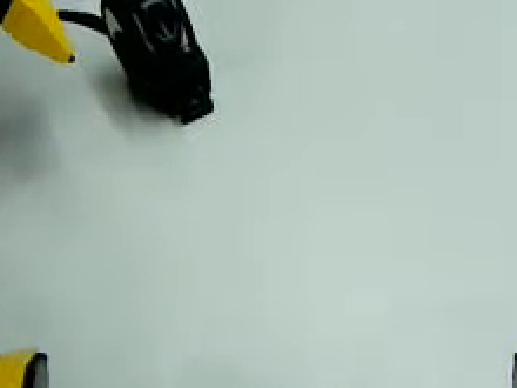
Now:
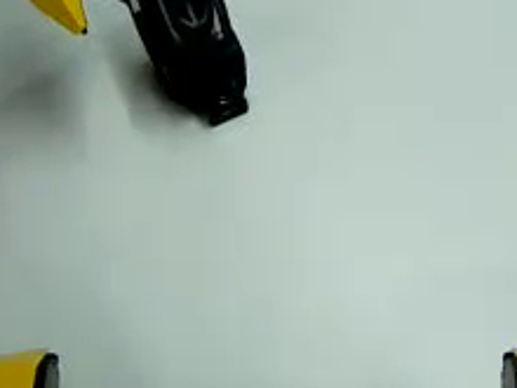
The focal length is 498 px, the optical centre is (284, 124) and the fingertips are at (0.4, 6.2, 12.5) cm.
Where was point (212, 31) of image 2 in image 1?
[181, 45]
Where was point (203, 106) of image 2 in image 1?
[174, 108]
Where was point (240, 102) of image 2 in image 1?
[207, 102]
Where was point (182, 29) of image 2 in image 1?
[156, 42]
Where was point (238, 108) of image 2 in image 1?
[205, 107]
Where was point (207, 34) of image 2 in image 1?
[177, 47]
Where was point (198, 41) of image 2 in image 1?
[169, 53]
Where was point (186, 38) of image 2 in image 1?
[160, 50]
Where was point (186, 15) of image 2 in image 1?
[161, 31]
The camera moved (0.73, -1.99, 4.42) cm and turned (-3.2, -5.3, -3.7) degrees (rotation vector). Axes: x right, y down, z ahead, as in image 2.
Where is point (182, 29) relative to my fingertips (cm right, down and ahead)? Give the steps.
In image 1: (156, 42)
Lens distortion: small
Corrected for the turn = (156, 42) rotated by (3.2, 5.3, 3.7) degrees = (209, 8)
Shift in x = 209 - 182 = 27 px
Pixels from centre = 209 - 284 = -75 px
Depth = (focal length * move right - pixels from centre * move ahead) / shift = (498 * 0.73 - (-75) * 4.42) / 27 = (363.54 - (-331.5)) / 27 = 695.04 / 27 = 25.7 cm
Right of the camera ≈ -5.5 cm
Down from the camera ≈ -5.1 cm
Offset = (right, down, depth) - fingertips = (-5.5, -5.1, 25.7) - (0.4, 6.2, 12.5) = (-5.9, -11.3, 13.2) cm
If I closed now, would that point be between the fingertips? no
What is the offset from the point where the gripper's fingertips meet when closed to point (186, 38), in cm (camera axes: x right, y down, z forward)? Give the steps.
In image 1: (160, 50)
Lens distortion: small
Corrected for the turn = (160, 50) rotated by (3.2, 5.3, 3.7) degrees = (213, 17)
Shift in x = 213 - 186 = 27 px
Pixels from centre = 213 - 284 = -71 px
Depth = (focal length * move right - pixels from centre * move ahead) / shift = (498 * 0.73 - (-71) * 4.42) / 27 = (363.54 - (-313.82)) / 27 = 677.36 / 27 = 25.1 cm
Right of the camera ≈ -5.1 cm
Down from the camera ≈ -4.4 cm
Offset = (right, down, depth) - fingertips = (-5.1, -4.4, 25.1) - (0.4, 6.2, 12.5) = (-5.5, -10.6, 12.6) cm
If I closed now, would that point be between the fingertips? no
